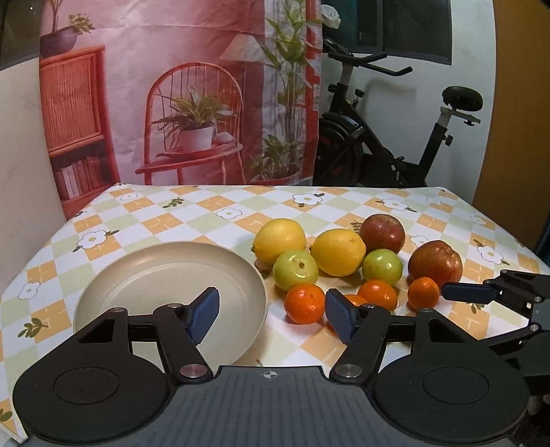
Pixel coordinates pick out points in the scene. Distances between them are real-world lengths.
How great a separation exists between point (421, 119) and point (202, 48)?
3.871ft

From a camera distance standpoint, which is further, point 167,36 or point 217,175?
point 217,175

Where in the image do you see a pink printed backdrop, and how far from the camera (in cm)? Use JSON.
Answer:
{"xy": [188, 98], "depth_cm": 81.3}

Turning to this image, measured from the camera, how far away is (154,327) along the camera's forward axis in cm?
8.5

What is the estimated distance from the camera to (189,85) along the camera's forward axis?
0.795 metres

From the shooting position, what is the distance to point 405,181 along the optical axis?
1.179 metres

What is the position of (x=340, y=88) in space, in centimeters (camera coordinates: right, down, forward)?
(35.5, -73.3, 127.2)

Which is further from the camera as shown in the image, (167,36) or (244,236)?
(167,36)

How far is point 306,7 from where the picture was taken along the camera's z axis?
96.4cm

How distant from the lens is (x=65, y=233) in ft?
1.197

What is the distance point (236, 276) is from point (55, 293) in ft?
0.798

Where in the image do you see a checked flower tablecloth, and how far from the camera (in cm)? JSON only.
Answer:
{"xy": [205, 211], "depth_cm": 44.6}

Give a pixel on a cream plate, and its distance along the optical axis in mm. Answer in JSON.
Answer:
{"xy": [153, 270], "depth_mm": 287}

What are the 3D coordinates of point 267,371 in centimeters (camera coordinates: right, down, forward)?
(-0.2, 3.8, 6.1)

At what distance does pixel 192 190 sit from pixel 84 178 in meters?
0.430

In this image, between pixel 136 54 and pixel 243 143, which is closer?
pixel 136 54

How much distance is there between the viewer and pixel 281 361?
0.203m

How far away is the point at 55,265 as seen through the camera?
286 mm

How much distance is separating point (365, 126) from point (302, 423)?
1425 millimetres

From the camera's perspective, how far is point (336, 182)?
1487 mm

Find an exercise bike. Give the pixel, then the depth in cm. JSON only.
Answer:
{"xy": [372, 146], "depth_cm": 127.4}
